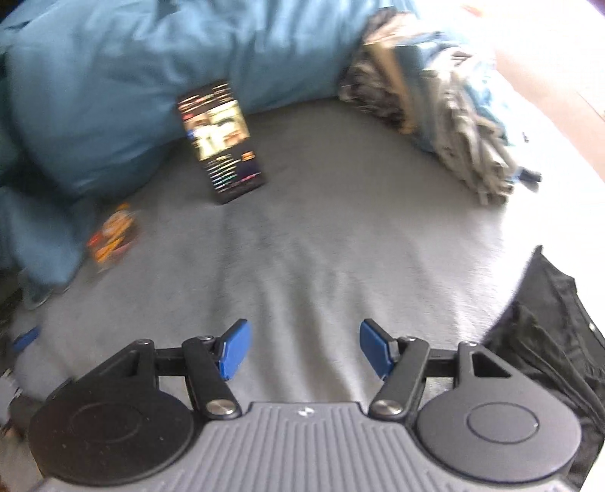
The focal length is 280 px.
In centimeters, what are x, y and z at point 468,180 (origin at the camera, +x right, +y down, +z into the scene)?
(27.9, -13.5, 41.1)

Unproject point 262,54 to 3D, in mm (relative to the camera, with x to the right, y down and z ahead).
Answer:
(-55, -269, 298)

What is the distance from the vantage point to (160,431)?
0.046 m

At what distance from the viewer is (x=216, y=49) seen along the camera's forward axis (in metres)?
0.252

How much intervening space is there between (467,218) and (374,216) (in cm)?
16.1

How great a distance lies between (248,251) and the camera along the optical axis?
344 millimetres

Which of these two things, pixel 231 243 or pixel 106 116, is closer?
pixel 106 116

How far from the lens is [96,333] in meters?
0.282

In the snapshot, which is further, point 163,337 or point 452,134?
point 452,134

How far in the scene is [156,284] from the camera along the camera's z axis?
31.6cm

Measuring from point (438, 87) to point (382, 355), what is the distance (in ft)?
1.315

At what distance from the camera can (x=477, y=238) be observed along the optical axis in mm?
375

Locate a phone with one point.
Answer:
(221, 140)

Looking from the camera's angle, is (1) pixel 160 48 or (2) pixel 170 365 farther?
(1) pixel 160 48

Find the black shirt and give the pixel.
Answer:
(548, 340)

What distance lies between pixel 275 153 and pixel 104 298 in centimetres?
32.4

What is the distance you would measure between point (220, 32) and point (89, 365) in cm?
43.8

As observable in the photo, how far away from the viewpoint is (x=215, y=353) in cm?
9.7

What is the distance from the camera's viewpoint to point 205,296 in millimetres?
316

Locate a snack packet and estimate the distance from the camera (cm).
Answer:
(113, 236), 31.4 cm
